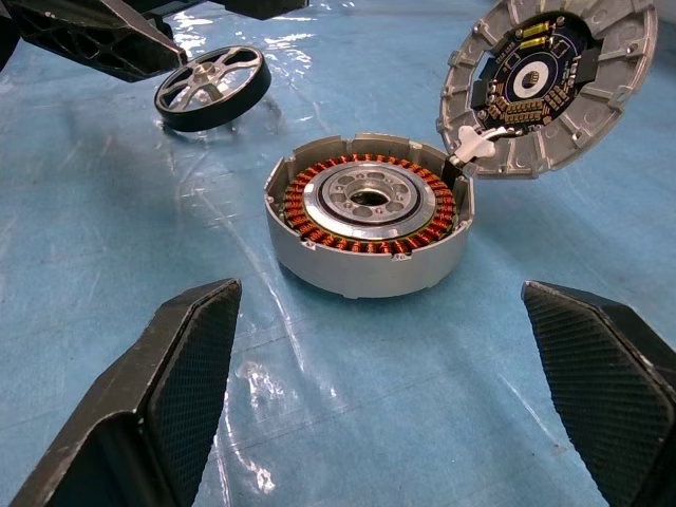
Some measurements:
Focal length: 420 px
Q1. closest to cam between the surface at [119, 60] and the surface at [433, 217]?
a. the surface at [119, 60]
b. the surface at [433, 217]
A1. a

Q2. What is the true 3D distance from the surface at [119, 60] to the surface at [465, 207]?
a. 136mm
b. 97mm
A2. a

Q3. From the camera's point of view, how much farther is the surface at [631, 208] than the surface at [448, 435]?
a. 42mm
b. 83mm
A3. b

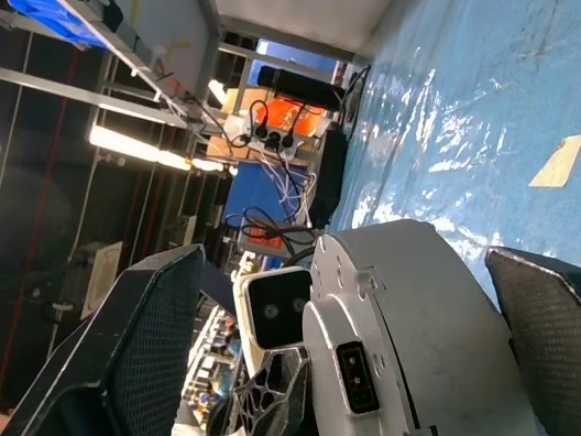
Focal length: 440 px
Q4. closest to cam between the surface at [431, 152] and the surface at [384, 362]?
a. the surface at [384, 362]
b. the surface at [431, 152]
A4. a

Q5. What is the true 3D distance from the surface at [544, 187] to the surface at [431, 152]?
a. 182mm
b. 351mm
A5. a

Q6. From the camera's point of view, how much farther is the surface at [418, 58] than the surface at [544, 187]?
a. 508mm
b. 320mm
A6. b

